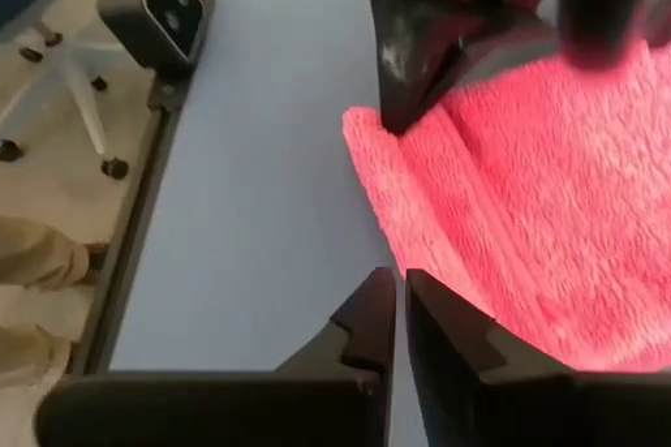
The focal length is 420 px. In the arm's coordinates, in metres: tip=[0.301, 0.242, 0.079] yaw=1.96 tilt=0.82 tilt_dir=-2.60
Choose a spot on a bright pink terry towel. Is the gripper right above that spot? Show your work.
Bright pink terry towel: pixel (570, 192)
Spot straight below the gripper: (410, 336)
Gap right in the picture ≈ 0.076 m
Gap up in the picture ≈ 0.063 m
Picture right, in the arm's axes = (cos(yaw), sin(yaw)) = (cos(1.96), sin(1.96)) = (-0.379, 0.925)
Picture up, in the arm's axes = (-sin(yaw), cos(yaw)) = (-0.925, -0.379)
Move = gap right × picture right + gap up × picture up = 0.076 × (-0.379, 0.925) + 0.063 × (-0.925, -0.379) = (-0.087, 0.046) m
New position = tip + move = (0.301, 0.242) + (-0.087, 0.046) = (0.214, 0.288) m
Length of the move = √((-0.087)² + 0.046²) = 0.098 m
Lined up (within 0.02 m)? 0.098 ≥ 0.02, so no
